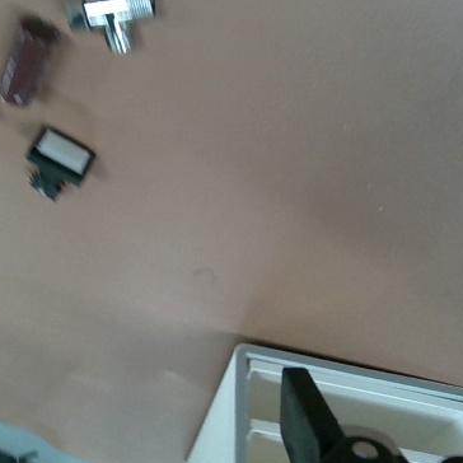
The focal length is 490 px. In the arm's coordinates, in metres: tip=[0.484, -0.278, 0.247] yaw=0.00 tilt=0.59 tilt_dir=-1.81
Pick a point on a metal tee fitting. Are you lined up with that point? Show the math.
Metal tee fitting: pixel (115, 14)
Where the gripper would land: (204, 82)
Error right in the image ≈ -0.058 m
Error up in the image ≈ 0.053 m
Image right, in the arm's axes = (cos(yaw), sin(yaw)) = (cos(0.00), sin(0.00)) = (1.000, 0.000)
Image up, in the arm's axes = (-sin(yaw), cos(yaw)) = (0.000, 1.000)
Move = error right × image right + error up × image up = -0.058 × (1.000, 0.000) + 0.053 × (0.000, 1.000) = (-0.058, 0.053) m
Target = tip + move = (0.484, -0.278) + (-0.058, 0.053) = (0.426, -0.225) m
Length of the move = √((-0.058)² + 0.053²) = 0.079 m
Lined up (within 0.02 m)? 0.079 ≥ 0.02, so no
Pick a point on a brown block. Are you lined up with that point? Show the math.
Brown block: pixel (22, 62)
Where the gripper would land: (204, 82)
Error right in the image ≈ -0.127 m
Error up in the image ≈ 0.020 m
Image right, in the arm's axes = (cos(yaw), sin(yaw)) = (cos(0.00), sin(0.00)) = (1.000, 0.000)
Image up, in the arm's axes = (-sin(yaw), cos(yaw)) = (0.000, 1.000)
Move = error right × image right + error up × image up = -0.127 × (1.000, 0.000) + 0.020 × (0.000, 1.000) = (-0.127, 0.020) m
Target = tip + move = (0.484, -0.278) + (-0.127, 0.020) = (0.357, -0.258) m
Length of the move = √((-0.127)² + 0.020²) = 0.129 m
Lined up (within 0.02 m)? 0.129 ≥ 0.02, so no
